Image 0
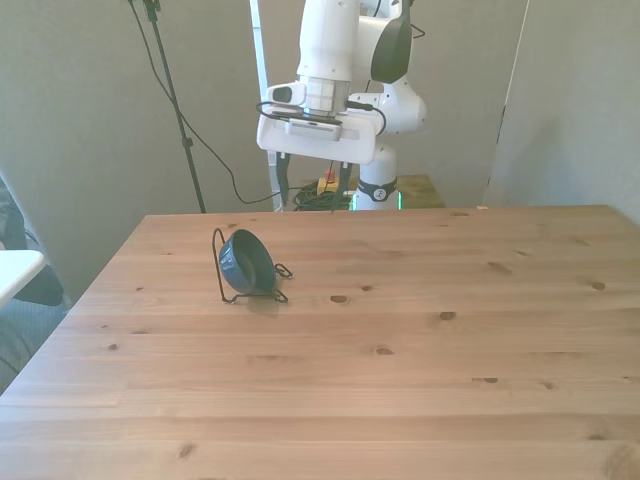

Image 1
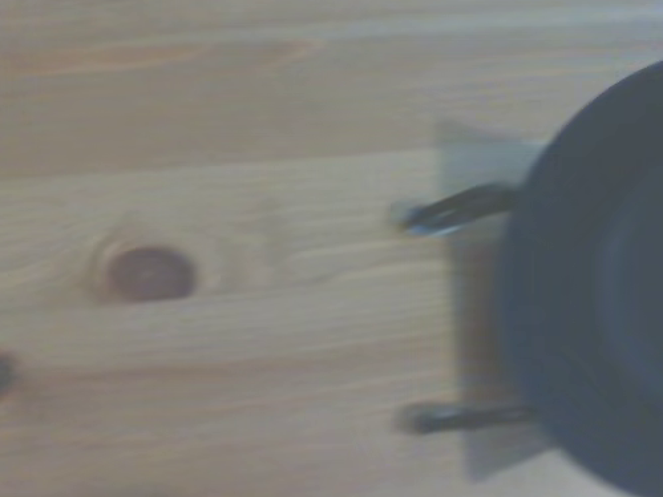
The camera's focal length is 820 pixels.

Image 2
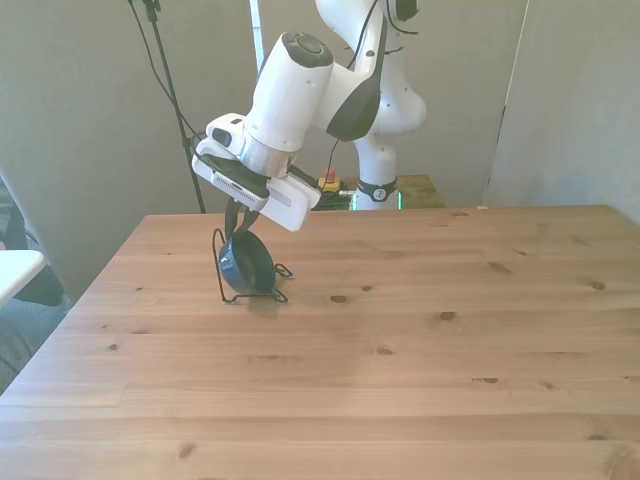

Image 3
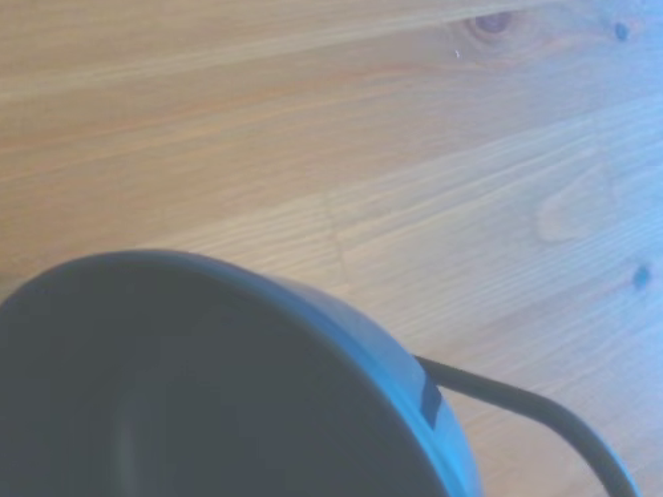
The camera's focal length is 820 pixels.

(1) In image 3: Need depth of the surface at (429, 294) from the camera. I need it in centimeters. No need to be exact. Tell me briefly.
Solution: Estimated at 29 cm.
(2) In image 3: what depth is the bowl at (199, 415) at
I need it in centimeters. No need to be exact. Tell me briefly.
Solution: About 21 cm.
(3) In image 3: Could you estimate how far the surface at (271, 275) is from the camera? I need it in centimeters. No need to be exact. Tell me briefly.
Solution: Looks like 26 cm.
